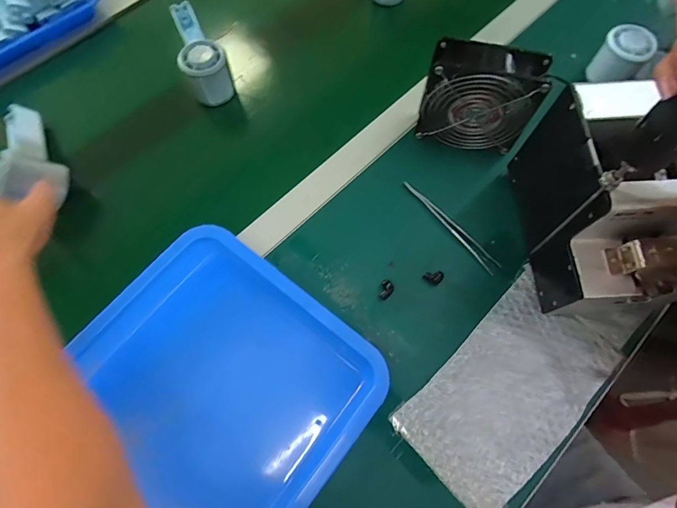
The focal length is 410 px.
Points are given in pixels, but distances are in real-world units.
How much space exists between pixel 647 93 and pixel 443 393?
0.318 meters

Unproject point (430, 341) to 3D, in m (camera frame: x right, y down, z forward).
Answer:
(0.095, 0.091, 0.419)

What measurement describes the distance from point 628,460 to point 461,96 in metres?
1.189

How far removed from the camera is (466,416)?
1.285ft

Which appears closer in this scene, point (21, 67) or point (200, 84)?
point (200, 84)

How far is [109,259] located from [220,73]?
1.035ft

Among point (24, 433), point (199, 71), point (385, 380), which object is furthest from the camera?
point (199, 71)

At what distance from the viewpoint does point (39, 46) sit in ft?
1.898

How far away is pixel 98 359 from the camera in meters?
0.417

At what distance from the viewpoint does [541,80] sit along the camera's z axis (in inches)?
15.63

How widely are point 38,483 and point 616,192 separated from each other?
1.439ft

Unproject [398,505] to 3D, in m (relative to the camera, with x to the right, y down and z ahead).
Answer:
(0.061, 0.256, 0.412)

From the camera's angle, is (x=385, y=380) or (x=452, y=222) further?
(x=452, y=222)

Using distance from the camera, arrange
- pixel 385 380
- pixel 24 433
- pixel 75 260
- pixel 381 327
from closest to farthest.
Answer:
pixel 24 433
pixel 385 380
pixel 381 327
pixel 75 260

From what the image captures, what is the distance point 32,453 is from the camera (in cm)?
24.3

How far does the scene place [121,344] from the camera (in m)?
0.428

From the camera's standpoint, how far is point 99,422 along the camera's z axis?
0.287 metres

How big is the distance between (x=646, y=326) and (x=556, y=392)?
11.6cm

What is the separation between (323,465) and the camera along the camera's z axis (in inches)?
14.33

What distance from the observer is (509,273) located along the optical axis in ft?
1.473

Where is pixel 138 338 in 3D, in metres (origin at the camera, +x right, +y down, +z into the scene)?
(-0.215, 0.091, 0.437)

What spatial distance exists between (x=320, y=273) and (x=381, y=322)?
8.6 centimetres

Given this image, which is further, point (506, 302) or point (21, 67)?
point (21, 67)
